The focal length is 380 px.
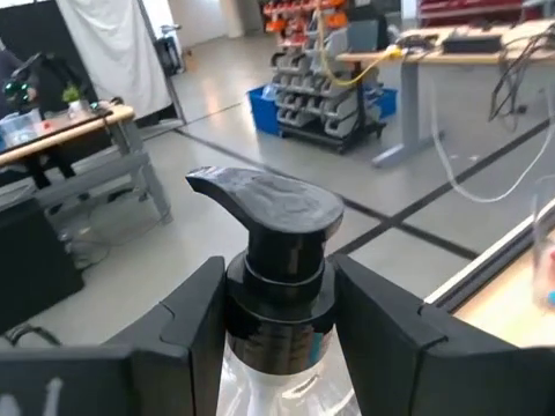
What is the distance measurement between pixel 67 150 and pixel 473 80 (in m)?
3.87

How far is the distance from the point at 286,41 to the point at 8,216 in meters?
2.43

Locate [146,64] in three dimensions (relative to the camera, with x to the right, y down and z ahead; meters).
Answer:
(-1.583, -1.735, 4.395)

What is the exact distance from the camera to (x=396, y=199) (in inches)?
92.46

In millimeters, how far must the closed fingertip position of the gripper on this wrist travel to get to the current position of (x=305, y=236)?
34

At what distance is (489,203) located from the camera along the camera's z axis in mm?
2139

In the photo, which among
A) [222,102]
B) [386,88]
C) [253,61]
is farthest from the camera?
[253,61]

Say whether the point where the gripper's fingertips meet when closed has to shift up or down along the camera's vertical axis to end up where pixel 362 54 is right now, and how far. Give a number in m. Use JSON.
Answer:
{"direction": "up", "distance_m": 1.009}

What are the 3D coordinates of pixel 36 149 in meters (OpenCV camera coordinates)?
(-1.342, -0.326, 1.974)

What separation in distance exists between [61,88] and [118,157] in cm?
66.3

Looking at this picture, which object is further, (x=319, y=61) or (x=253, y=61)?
(x=253, y=61)

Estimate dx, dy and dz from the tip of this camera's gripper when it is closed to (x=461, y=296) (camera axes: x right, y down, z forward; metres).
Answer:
(0.241, 0.097, 0.402)

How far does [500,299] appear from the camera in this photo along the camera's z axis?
0.51 m

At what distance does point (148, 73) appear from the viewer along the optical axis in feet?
14.59

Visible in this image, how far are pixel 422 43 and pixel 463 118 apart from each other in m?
1.18

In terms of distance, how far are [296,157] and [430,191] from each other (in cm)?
117.1

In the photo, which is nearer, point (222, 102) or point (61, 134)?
point (61, 134)

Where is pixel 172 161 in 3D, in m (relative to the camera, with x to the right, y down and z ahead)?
(-1.053, -0.470, 3.691)

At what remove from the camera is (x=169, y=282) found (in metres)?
2.05

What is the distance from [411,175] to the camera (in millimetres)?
2581

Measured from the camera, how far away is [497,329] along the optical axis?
472 mm

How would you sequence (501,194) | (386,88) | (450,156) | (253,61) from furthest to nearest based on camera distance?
(253,61) → (386,88) → (450,156) → (501,194)

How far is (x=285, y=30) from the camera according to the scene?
3.16 m

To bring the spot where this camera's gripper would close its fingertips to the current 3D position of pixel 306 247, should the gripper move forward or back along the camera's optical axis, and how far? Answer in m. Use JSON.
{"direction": "back", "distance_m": 0.029}

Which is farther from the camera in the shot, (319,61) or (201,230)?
(319,61)

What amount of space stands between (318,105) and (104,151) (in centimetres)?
169.0

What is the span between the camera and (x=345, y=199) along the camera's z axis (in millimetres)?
2460
